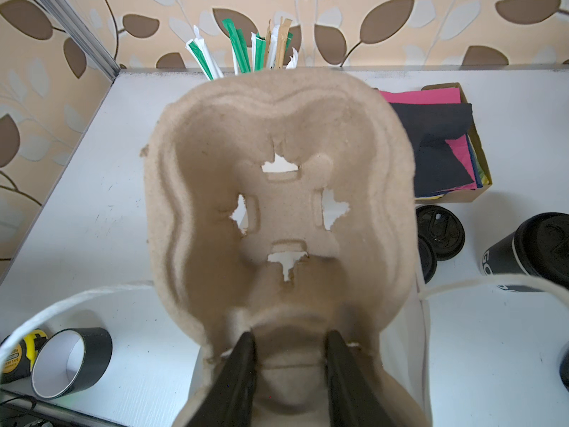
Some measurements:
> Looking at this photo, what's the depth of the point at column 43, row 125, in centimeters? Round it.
60
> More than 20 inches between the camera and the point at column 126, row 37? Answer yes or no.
yes
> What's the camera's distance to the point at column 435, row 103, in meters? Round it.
0.43
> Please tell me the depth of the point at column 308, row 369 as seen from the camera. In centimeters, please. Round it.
10
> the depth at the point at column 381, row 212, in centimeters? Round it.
9
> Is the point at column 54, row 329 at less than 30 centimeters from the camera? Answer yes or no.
no
